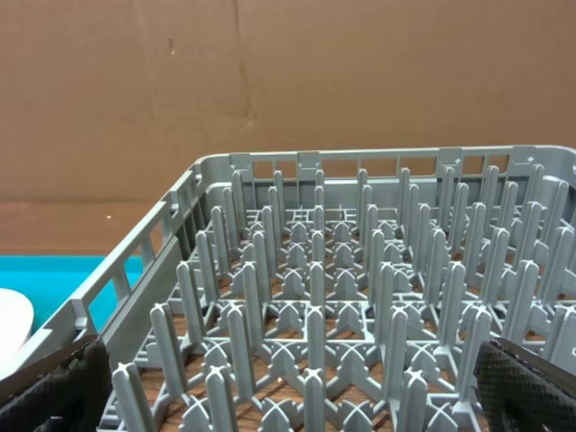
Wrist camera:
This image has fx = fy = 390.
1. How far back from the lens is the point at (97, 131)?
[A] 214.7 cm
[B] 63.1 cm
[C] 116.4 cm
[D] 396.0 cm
[B]
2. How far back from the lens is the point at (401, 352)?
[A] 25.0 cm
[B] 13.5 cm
[A]
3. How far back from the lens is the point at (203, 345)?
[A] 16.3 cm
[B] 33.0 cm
[B]
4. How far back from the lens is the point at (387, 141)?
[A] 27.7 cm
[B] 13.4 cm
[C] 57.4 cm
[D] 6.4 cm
[C]
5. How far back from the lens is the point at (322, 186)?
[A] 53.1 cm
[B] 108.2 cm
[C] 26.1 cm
[A]
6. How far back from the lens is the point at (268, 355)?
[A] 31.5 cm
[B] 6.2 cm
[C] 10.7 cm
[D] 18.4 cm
[A]
